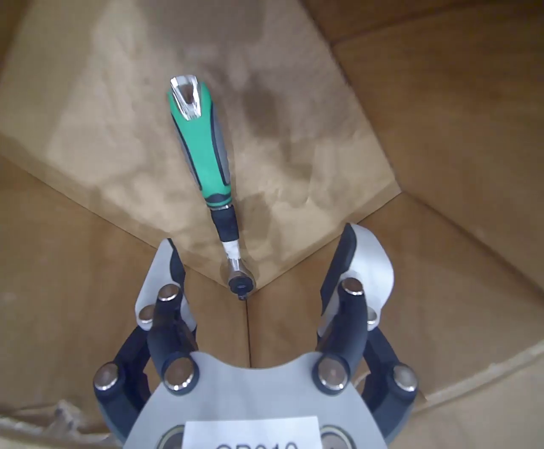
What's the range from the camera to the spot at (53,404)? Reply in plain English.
From the viewpoint of this photo, the spot at (53,404) is 91 mm away.

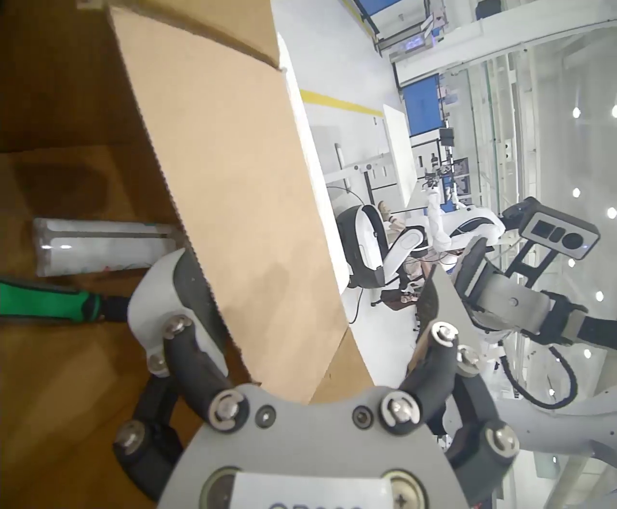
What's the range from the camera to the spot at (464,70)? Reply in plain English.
From the viewpoint of this photo, the spot at (464,70) is 4795 mm away.

